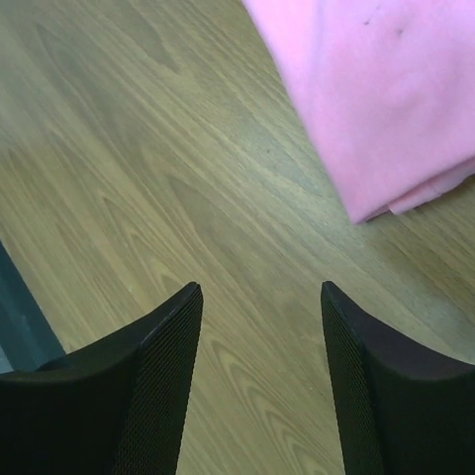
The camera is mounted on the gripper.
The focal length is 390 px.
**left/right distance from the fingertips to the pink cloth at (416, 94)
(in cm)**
right: 6

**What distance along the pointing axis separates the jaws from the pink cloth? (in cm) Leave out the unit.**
6

